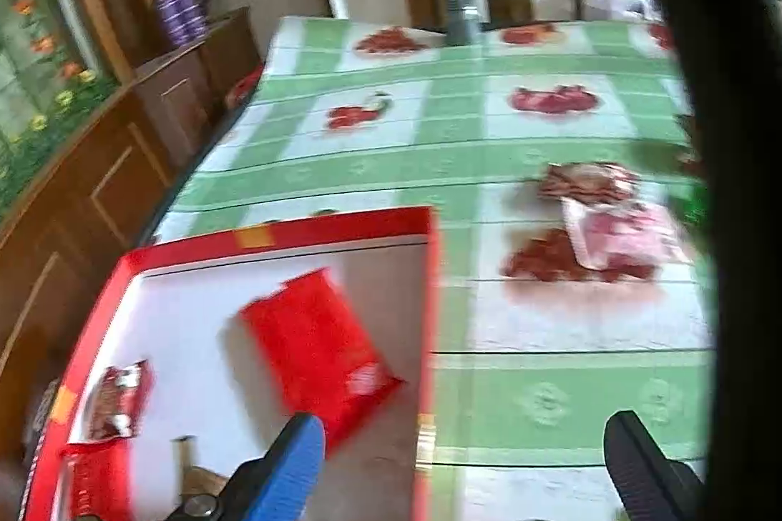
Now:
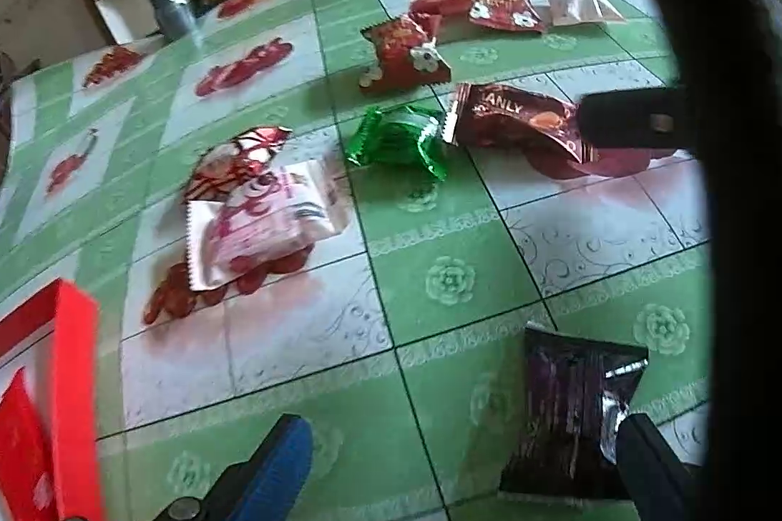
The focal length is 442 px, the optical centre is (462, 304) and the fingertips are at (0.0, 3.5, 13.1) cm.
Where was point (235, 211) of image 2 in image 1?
[617, 220]
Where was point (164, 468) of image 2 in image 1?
[518, 390]
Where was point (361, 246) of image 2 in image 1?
[693, 278]
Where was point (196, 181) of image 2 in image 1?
[561, 183]
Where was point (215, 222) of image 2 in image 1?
[593, 221]
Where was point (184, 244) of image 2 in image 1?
[555, 226]
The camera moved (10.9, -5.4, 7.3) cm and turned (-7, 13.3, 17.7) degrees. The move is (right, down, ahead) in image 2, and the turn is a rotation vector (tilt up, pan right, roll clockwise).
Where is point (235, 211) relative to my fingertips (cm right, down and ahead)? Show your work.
In image 1: (617, 220)
Lens distortion: too large to triangulate
Depth ≈ 16.9 cm
Right of the camera ≈ -9.8 cm
Down from the camera ≈ -4.0 cm
From the fingertips = (right, down, depth) − fingertips = (-9.8, -4.0, 16.9) − (0.0, 3.5, 13.1) = (-9.8, -7.5, 3.8) cm
Would closing now pinch that exact spot? no
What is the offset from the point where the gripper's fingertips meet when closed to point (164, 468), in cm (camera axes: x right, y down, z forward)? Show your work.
In image 1: (518, 390)
Lens distortion: too large to triangulate
Depth ≈ 14.2 cm
Right of the camera ≈ -12.3 cm
Down from the camera ≈ 6.8 cm
From the fingertips = (right, down, depth) − fingertips = (-12.3, 6.8, 14.2) − (0.0, 3.5, 13.1) = (-12.3, 3.3, 1.1) cm
Would closing now pinch that exact spot? no
